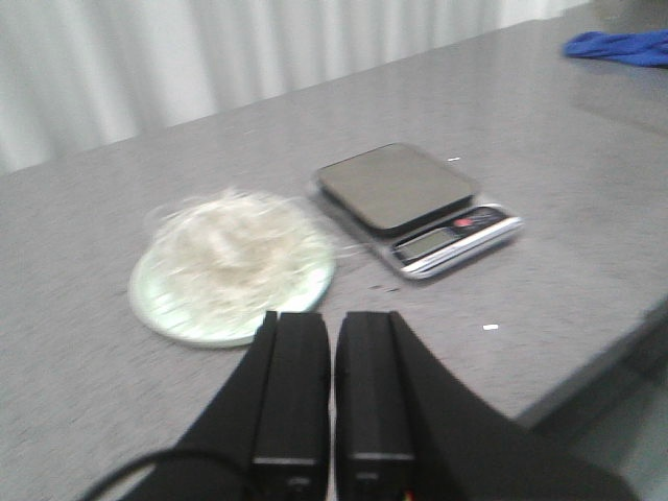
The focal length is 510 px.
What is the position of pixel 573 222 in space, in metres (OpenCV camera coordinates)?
(0.249, -0.005, 0.538)

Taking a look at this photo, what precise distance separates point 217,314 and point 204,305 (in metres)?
0.014

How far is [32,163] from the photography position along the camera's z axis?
2.334 feet

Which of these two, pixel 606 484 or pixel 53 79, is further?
pixel 53 79

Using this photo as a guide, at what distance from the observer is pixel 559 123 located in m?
0.728

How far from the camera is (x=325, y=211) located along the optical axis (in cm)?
57.4

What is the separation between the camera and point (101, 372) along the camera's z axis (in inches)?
16.30

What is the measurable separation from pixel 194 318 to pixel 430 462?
0.387 meters

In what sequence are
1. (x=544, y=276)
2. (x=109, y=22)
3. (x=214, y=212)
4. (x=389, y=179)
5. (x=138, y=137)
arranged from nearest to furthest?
(x=214, y=212), (x=544, y=276), (x=389, y=179), (x=109, y=22), (x=138, y=137)

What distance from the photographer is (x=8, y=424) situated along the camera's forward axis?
14.94 inches

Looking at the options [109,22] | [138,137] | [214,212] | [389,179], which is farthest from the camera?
[138,137]

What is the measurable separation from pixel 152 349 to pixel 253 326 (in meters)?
0.086

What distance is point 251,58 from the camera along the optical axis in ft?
2.730

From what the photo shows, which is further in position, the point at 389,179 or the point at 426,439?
the point at 389,179

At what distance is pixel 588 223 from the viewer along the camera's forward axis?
1.757ft

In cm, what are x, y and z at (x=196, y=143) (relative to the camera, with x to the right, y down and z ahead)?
(-19.9, -12.1, 74.1)

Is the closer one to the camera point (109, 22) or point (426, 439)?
point (426, 439)

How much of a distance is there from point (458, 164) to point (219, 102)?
407 mm

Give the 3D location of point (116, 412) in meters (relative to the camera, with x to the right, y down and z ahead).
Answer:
(-0.162, 0.137, 0.383)

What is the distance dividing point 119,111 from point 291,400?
2.463ft

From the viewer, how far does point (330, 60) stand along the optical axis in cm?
91.3

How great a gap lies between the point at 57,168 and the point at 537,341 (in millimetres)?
634

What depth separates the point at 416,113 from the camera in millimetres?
784
